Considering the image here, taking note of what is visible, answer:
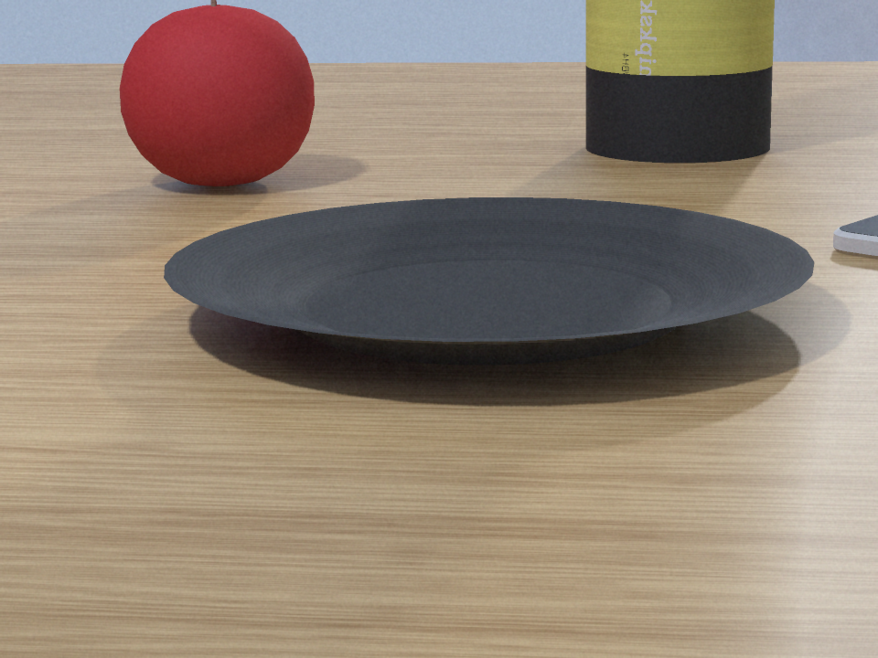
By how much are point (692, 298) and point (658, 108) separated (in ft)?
0.944

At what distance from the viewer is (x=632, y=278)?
624 mm

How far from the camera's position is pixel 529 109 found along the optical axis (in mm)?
1036

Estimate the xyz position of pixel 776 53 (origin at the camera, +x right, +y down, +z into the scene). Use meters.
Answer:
(1.092, -0.894, 6.084)

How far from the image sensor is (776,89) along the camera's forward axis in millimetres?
1099

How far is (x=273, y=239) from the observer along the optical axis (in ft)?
2.107

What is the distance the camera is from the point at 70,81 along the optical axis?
46.72 inches

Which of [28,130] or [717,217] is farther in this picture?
[28,130]

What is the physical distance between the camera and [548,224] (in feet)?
2.197

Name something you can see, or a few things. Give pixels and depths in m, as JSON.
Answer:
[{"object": "plate", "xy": [488, 276], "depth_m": 0.630}]

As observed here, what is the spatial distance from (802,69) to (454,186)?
0.445m

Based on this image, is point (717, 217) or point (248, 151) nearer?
point (717, 217)

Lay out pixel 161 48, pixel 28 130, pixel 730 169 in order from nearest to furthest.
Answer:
1. pixel 161 48
2. pixel 730 169
3. pixel 28 130

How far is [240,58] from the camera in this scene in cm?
78.0

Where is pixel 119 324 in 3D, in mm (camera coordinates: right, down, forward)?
(-101, -1, 591)

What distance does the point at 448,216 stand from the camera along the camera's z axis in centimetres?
67.7

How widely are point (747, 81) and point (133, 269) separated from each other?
329 millimetres

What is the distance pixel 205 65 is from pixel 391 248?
6.57 inches
